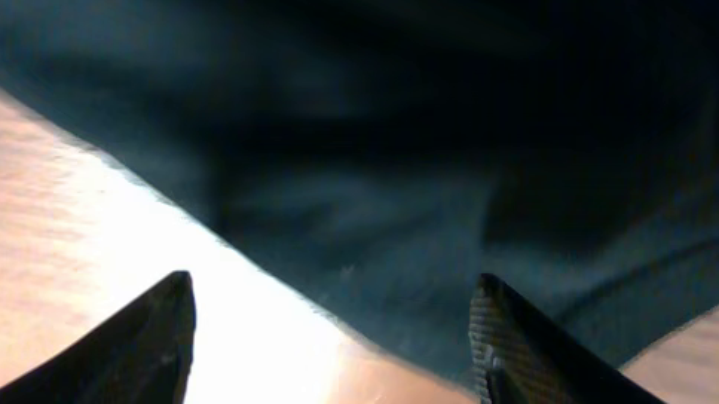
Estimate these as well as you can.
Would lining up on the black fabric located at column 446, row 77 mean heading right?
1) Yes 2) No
1
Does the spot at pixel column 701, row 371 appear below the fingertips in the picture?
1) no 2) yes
2
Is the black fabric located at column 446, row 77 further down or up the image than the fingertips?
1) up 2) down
1
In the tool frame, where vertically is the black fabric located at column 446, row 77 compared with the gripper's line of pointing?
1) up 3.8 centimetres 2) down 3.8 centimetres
1
